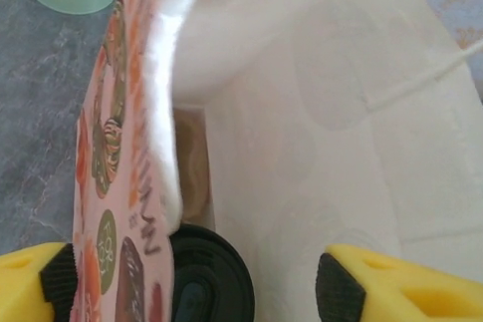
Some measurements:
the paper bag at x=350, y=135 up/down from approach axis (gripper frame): Down: 3.7 cm
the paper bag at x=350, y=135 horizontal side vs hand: Right
